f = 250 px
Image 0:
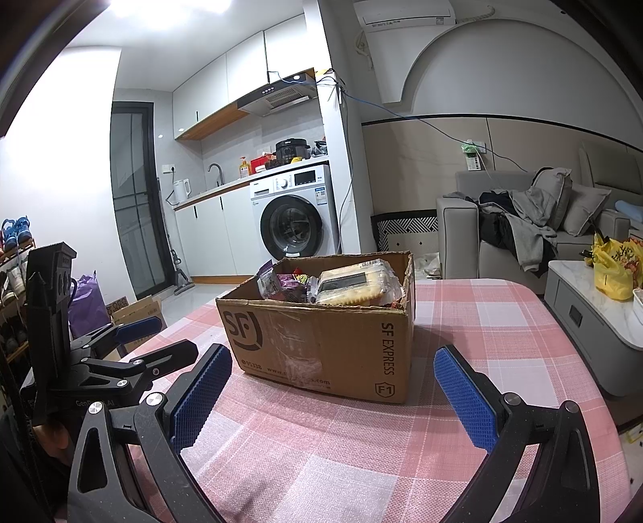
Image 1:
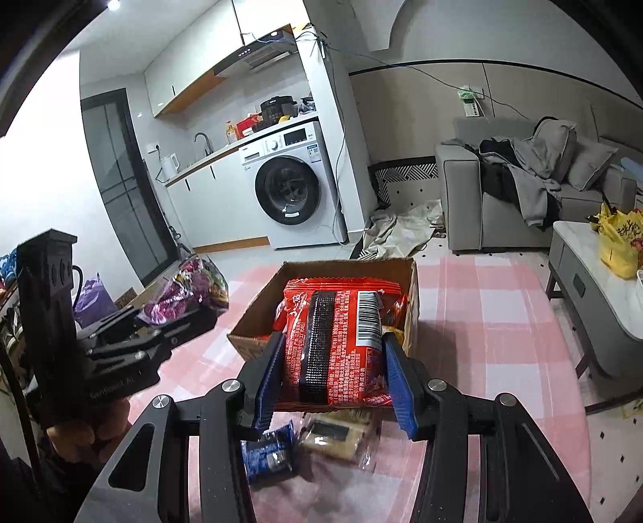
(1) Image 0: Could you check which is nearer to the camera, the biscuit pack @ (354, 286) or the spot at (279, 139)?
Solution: The biscuit pack @ (354, 286) is the nearer one.
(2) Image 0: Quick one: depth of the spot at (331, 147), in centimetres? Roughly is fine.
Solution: I'd say 162 centimetres.
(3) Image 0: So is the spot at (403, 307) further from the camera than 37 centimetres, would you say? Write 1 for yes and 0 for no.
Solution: 0
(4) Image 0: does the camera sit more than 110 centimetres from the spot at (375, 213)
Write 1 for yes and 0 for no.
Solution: 1
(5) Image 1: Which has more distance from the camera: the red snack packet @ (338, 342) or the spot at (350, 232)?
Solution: The spot at (350, 232) is the more distant one.
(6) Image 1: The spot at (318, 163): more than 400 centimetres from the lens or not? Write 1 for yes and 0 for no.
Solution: 0
